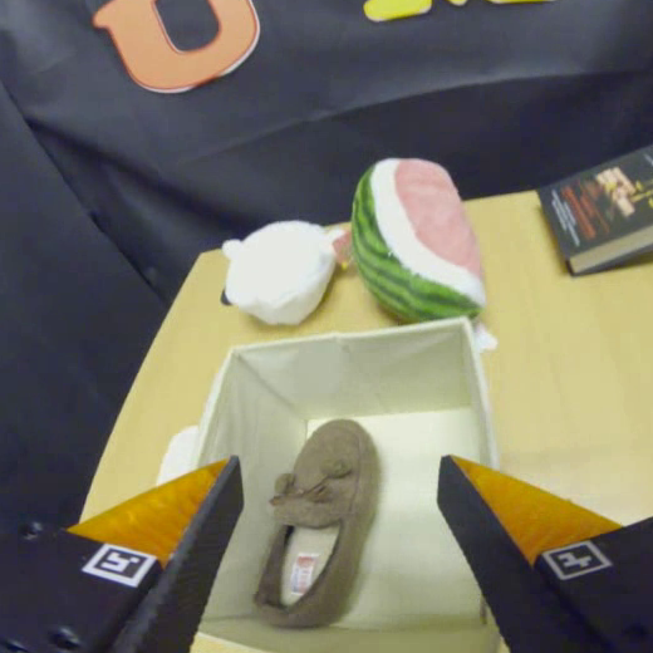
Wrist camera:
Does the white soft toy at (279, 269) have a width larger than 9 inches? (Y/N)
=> N
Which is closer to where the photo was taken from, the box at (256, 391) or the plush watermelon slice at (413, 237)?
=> The box, I think.
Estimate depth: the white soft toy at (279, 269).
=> Roughly 19.4 inches from the viewpoint.
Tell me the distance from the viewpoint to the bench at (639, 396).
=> 12.3 inches, roughly.
